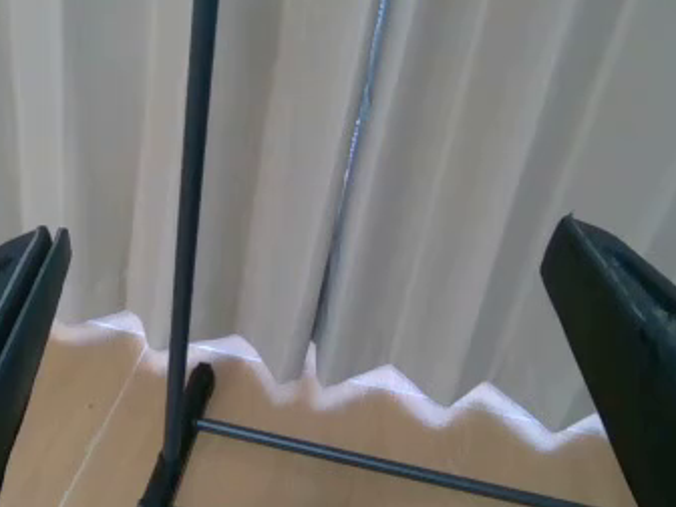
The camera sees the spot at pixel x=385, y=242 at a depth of 98.2 cm.
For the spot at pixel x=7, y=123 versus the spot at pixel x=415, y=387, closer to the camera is the spot at pixel x=7, y=123.
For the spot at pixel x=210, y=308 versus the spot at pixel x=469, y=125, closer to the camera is the spot at pixel x=469, y=125.
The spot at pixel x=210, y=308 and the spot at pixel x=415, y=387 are 36.7 cm apart.
